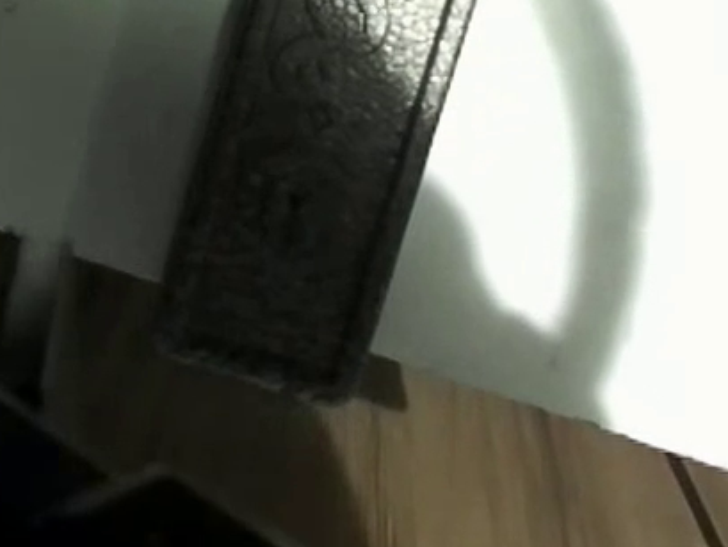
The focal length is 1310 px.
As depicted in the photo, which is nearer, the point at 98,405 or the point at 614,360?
the point at 614,360

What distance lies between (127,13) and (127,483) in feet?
0.791

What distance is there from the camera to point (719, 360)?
333mm

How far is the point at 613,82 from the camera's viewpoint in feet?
1.064

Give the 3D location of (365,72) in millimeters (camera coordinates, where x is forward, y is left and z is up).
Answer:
(300, 0, 46)

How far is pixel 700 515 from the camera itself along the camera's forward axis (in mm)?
712

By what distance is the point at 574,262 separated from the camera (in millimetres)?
331

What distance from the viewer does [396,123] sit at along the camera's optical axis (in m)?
0.300

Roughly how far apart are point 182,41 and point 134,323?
0.360 meters

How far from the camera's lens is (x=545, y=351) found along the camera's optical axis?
0.333 meters

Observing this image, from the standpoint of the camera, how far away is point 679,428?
0.335 metres

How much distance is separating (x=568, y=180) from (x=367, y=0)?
0.069 metres

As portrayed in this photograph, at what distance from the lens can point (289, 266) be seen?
302mm

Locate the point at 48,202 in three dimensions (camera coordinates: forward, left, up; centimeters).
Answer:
(32.6, 8.0, 1.8)

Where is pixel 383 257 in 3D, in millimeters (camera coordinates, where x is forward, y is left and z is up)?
(301, -4, 4)

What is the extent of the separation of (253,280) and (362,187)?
33mm

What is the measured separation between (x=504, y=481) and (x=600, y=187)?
14.02 inches

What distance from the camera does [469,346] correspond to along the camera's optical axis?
0.333 meters

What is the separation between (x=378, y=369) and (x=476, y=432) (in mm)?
62

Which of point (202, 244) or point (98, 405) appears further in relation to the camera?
point (98, 405)
